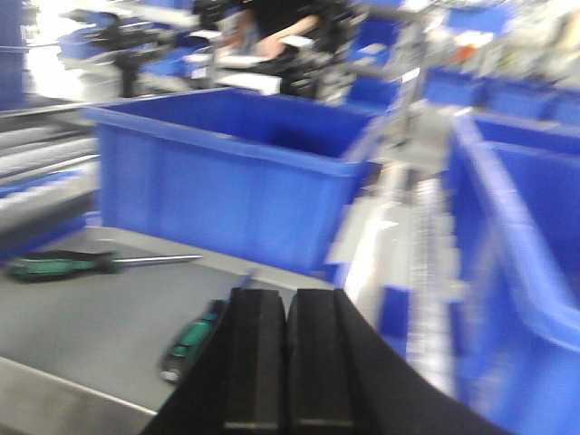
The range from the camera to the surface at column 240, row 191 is 535 mm.
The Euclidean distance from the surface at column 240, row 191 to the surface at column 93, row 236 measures 210 mm.
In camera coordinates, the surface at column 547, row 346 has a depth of 277 mm.
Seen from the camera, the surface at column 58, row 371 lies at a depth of 370 mm.
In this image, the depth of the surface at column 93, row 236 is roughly 584 mm.
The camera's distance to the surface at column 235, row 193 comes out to 538 mm.
